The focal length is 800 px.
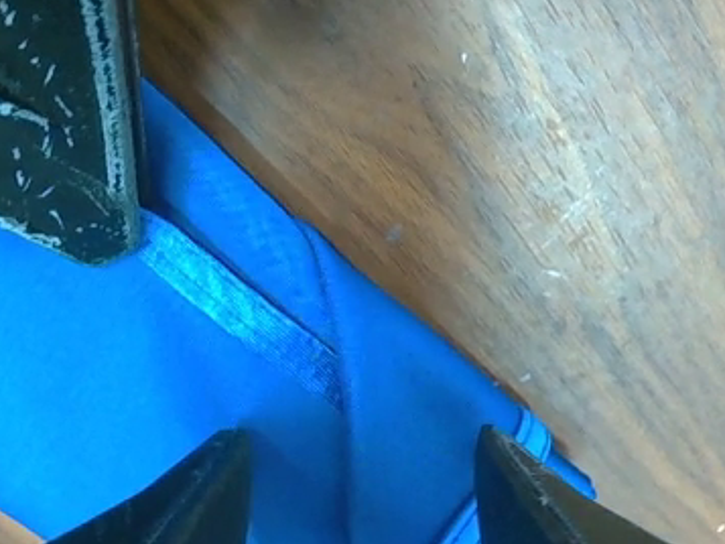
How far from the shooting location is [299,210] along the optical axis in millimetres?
160

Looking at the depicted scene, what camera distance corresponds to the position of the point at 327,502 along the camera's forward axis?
0.15 meters

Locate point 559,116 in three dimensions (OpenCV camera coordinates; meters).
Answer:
(0.037, -0.029, 0.154)

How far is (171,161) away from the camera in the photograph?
5.88 inches

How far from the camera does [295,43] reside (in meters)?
0.15

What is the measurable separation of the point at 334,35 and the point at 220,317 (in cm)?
5.6

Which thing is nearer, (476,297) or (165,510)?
(165,510)

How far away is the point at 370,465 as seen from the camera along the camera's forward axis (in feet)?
0.50

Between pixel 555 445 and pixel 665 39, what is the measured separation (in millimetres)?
86

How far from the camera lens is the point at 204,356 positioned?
15.1 centimetres

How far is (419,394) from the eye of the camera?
156 millimetres

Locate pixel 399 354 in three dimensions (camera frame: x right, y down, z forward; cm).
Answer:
(0.7, 1.6, 15.6)

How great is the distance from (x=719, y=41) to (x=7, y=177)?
126 mm

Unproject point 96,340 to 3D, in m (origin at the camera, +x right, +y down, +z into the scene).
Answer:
(-0.051, 0.013, 0.152)

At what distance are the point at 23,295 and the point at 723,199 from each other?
0.448 feet

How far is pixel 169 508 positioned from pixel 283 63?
86mm

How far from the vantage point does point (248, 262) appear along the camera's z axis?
5.97 inches

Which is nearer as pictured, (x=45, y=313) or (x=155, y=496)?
(x=155, y=496)

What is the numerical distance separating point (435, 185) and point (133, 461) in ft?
0.26

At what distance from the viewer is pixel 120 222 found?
0.14 metres

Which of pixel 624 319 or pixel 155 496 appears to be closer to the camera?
pixel 155 496
